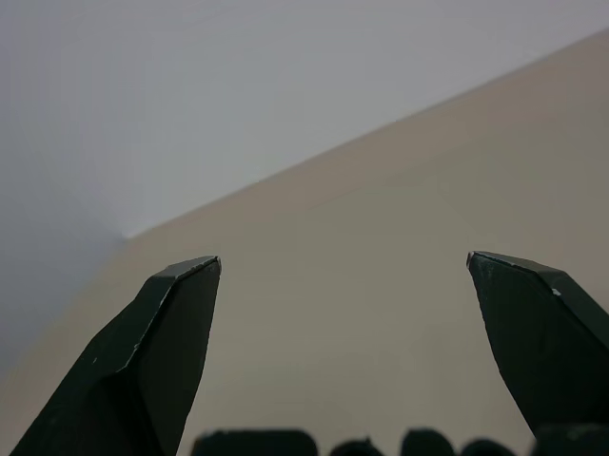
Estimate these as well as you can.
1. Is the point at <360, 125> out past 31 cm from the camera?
yes
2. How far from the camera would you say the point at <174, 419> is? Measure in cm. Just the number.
7.0
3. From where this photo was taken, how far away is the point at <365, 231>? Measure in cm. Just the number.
38.5
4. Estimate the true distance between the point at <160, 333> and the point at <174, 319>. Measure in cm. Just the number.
0.6
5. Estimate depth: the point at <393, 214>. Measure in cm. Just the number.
38.6
